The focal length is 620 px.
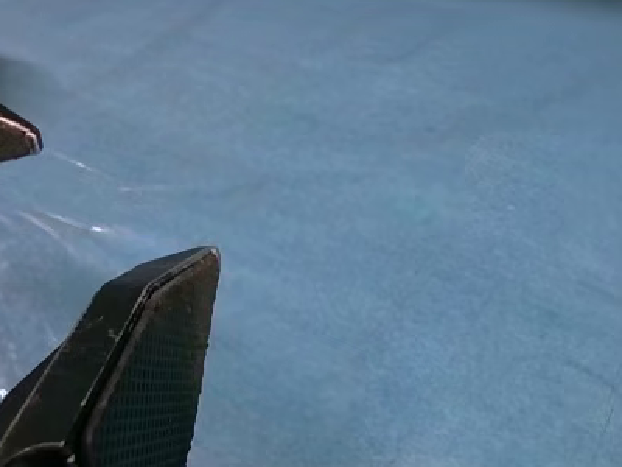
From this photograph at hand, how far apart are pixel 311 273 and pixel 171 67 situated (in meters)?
0.176

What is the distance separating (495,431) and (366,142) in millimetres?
137

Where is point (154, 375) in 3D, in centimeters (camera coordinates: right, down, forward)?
(-1.9, 1.7, 7.7)

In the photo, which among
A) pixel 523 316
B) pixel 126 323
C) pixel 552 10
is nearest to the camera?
pixel 126 323

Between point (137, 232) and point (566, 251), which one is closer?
point (566, 251)

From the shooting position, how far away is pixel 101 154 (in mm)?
286

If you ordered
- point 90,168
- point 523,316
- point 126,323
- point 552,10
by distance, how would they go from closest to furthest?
point 126,323, point 523,316, point 90,168, point 552,10

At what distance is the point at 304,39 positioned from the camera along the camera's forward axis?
0.337 meters

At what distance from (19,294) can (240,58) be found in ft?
0.555

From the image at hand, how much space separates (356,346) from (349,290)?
2.3cm

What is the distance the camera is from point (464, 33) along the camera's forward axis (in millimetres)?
316

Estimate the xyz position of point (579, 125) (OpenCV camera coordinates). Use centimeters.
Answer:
(11.4, -4.6, 25.1)

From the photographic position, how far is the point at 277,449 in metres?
0.173

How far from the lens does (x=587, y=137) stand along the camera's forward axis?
24.4 centimetres

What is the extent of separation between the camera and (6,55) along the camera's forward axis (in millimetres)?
373

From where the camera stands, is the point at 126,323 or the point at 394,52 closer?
the point at 126,323

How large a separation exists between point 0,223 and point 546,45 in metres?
0.265

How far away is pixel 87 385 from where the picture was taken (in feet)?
0.217

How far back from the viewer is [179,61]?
339 millimetres

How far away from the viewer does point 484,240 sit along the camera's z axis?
8.43 inches

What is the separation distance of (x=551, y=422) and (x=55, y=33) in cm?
36.0

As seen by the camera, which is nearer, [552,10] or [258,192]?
[258,192]

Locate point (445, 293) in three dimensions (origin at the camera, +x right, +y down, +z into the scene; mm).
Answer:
(45, 20, 201)
